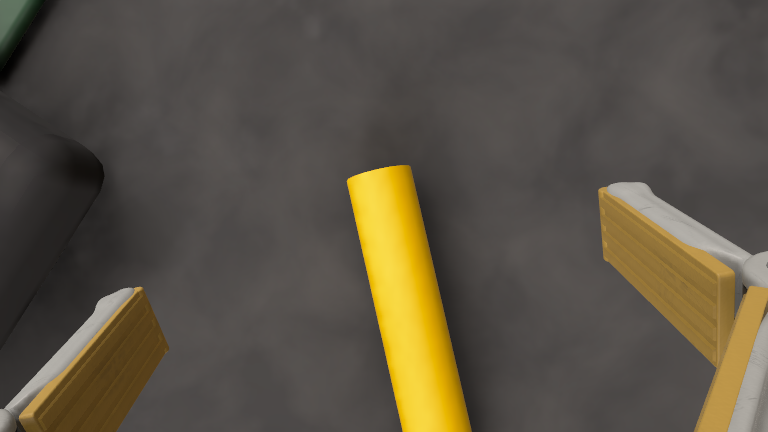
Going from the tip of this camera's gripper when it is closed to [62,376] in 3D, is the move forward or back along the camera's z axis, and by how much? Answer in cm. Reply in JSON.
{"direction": "back", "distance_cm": 4.3}

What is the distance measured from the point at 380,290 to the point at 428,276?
20 millimetres

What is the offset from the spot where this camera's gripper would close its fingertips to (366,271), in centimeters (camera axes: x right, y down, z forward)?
(-0.5, 0.8, 7.1)

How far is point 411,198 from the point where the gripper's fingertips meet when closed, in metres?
0.057

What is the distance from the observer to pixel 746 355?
8.7cm

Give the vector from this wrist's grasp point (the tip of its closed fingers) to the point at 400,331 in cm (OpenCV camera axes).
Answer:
(1.0, 2.8, 4.1)

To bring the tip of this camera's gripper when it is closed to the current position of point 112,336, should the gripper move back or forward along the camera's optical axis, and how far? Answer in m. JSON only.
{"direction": "back", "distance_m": 0.023}

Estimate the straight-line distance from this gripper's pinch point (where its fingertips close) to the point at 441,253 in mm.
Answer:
74

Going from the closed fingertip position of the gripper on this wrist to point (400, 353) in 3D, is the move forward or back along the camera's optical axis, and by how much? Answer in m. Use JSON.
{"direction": "forward", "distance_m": 0.042}

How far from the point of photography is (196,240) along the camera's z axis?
0.250 m

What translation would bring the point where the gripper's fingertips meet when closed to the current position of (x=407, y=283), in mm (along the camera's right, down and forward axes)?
(13, 9, 41)

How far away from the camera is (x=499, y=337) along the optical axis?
0.775 feet

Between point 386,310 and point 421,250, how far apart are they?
0.028 meters

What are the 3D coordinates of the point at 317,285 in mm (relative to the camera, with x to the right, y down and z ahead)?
(-30, 32, 244)

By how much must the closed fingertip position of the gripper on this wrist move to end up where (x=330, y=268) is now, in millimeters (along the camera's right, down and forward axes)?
(-21, 6, 72)

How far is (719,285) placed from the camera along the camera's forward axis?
110 millimetres

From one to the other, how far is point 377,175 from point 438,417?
0.322 ft

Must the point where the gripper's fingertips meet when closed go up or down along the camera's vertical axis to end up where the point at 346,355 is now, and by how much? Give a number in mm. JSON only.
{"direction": "down", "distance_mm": 45}

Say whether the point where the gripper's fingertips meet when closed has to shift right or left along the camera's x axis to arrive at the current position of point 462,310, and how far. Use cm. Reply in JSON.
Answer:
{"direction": "right", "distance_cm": 3.8}

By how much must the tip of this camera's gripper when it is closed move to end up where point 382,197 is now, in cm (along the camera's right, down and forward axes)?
(0.3, -2.5, 4.4)
